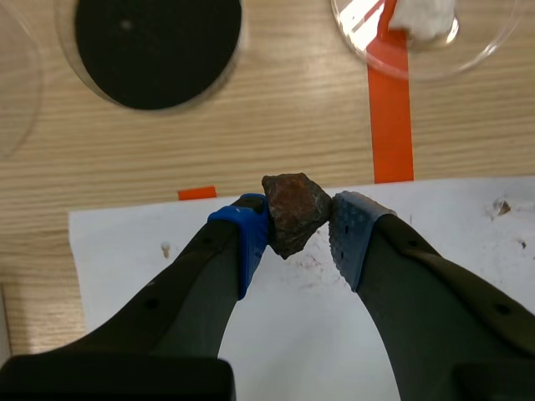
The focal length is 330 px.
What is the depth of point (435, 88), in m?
0.17
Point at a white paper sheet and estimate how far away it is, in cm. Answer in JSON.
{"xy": [302, 340], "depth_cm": 18.0}
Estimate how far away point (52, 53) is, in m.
0.17
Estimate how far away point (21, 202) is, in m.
0.18
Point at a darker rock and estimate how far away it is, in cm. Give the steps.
Position in the image: (299, 205)
Opposite edges: (294, 173), (303, 246)
Apparent size = sqrt((303 - 294)**2 + (246 - 173)**2) = 74 px
True size ~ 3.0 cm
Distance from the camera = focal length * true size / apparent size = 330 * 3.0 / 74 = 13.4 cm
